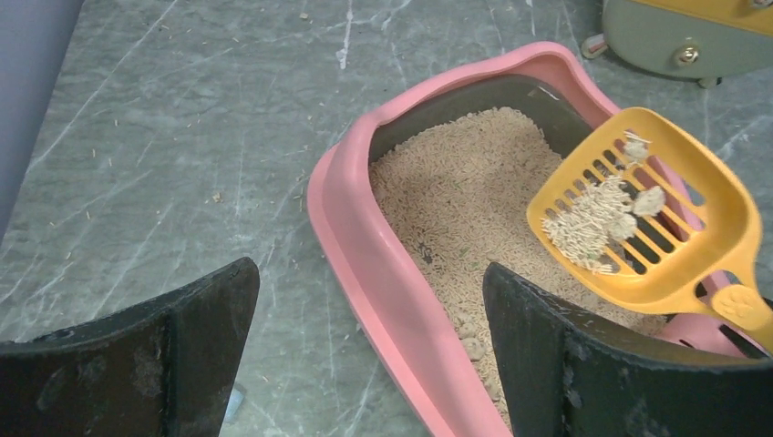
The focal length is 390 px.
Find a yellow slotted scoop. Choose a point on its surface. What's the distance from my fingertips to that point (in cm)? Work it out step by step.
Where the fingertips would meet: pixel (369, 267), depth ≈ 14.9 cm
Yellow slotted scoop: pixel (651, 289), depth ≈ 25.2 cm
Forward = object depth − fingertip depth = 25.2 − 14.9 = 10.3 cm
Right of the fingertips ≈ 17.8 cm
Down from the fingertips ≈ 2.7 cm
Straight-line distance = √(forward² + right² + down²) = √(10.3² + 17.8² + 2.7²) = 20.7 cm
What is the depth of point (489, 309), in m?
0.140
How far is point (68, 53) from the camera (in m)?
0.392
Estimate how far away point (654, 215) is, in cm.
25.5
